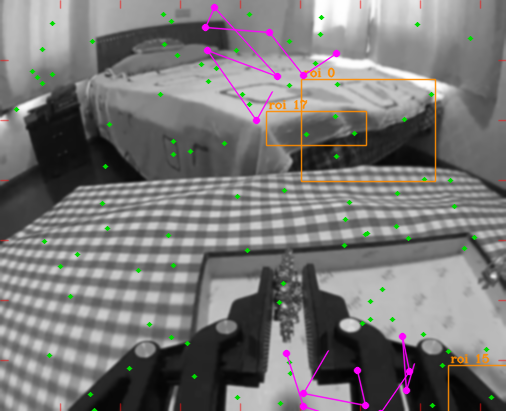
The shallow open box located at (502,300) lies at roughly 18.7 cm from the camera.
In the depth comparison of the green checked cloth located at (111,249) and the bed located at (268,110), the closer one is the green checked cloth.
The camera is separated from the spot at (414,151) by 154.4 cm.
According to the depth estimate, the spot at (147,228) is 35.6 cm from the camera.
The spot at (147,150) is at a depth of 99.2 cm.
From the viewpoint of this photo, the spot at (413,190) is 43.9 cm away.
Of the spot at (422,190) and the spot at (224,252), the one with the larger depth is the spot at (422,190).
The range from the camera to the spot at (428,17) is 100.4 cm.
